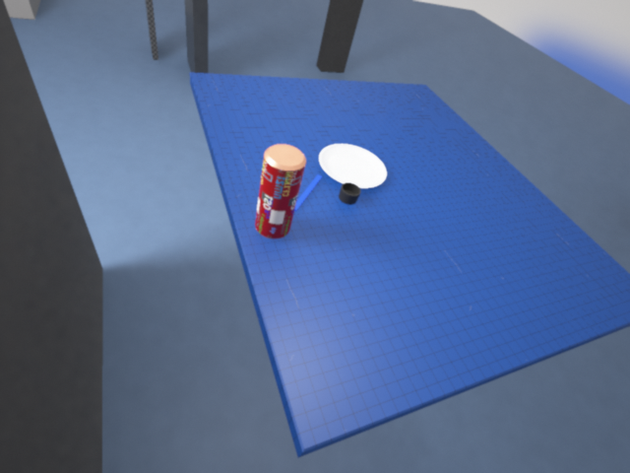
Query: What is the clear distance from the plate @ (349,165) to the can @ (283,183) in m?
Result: 0.140 meters
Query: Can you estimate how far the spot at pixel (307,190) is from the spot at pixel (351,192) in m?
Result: 0.081 meters
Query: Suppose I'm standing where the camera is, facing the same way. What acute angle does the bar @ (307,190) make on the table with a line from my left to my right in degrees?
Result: 66°
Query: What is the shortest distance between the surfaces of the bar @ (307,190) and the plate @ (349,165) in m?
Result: 0.011 meters
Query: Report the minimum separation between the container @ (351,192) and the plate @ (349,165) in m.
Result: 0.007 meters
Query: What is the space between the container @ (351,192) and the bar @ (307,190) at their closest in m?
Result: 0.044 meters
